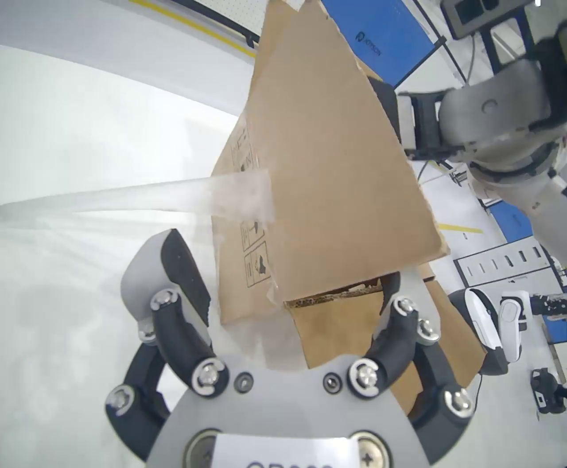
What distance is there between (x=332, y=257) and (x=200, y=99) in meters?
1.570

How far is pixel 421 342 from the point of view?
0.077 meters

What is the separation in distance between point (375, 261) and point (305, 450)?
7.7 centimetres

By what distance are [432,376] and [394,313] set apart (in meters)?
0.024

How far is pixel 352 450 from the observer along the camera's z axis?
0.149 feet

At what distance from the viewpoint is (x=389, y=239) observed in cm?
9.7

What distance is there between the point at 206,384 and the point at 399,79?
336.3cm

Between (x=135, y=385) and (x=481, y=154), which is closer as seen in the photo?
(x=135, y=385)

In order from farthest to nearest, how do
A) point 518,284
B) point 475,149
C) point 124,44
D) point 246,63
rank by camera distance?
point 518,284 → point 246,63 → point 124,44 → point 475,149

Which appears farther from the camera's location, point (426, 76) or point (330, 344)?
point (426, 76)

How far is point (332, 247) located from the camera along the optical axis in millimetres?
122

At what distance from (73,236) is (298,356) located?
33.9 cm

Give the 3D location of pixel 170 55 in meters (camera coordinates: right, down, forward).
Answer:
(-0.776, -1.157, 1.298)

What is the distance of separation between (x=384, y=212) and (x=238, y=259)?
0.582 ft

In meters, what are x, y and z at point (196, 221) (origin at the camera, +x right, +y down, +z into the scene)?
(-0.143, -0.019, 0.323)

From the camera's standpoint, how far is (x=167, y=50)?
1.297m

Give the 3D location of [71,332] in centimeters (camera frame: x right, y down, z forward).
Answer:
(-22.1, 10.0, 19.9)

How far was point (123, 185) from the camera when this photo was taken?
28.1cm

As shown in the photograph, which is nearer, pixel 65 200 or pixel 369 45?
pixel 65 200

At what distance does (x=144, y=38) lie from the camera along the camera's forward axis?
1229 mm

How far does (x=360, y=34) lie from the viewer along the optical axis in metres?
1.923

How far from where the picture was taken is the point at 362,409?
54 millimetres

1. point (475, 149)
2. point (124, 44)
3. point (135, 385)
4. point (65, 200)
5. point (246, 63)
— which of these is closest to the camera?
point (135, 385)
